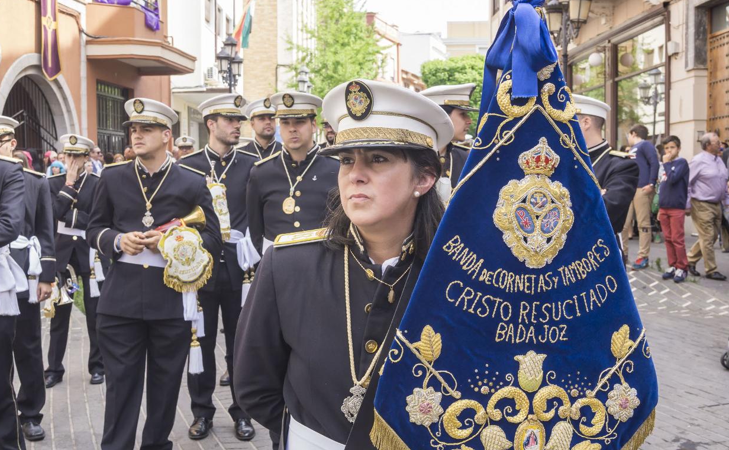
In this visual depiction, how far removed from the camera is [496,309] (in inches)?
88.5

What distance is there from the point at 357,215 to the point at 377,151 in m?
0.22

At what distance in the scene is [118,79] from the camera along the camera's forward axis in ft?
75.8

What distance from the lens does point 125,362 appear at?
5.34 metres

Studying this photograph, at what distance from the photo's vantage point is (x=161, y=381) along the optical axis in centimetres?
561

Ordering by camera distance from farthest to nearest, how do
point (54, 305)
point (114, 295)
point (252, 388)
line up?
point (54, 305) → point (114, 295) → point (252, 388)

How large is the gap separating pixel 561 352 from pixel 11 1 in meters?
17.0

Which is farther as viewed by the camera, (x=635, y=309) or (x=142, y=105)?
(x=142, y=105)

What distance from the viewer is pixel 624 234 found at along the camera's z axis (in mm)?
12928

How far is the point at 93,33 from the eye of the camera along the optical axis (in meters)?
21.3

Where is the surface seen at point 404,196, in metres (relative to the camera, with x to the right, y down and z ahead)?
(0.13, -0.09, 2.55)

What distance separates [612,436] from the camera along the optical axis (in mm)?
2334

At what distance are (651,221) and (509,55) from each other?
57.1 feet

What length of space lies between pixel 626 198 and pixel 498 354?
15.7 ft

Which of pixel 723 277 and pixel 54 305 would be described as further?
pixel 723 277

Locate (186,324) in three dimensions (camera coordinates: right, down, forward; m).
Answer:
(-1.27, 0.71, 5.69)

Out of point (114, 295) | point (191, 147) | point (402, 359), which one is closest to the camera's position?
point (402, 359)

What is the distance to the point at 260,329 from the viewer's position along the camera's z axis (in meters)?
2.65

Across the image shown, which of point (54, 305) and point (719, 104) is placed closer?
point (54, 305)

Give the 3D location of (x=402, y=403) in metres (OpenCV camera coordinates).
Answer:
(0.10, 0.50, 2.23)

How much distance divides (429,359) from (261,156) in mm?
6911

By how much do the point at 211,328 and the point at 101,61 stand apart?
55.4 ft

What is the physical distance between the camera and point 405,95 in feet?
8.23
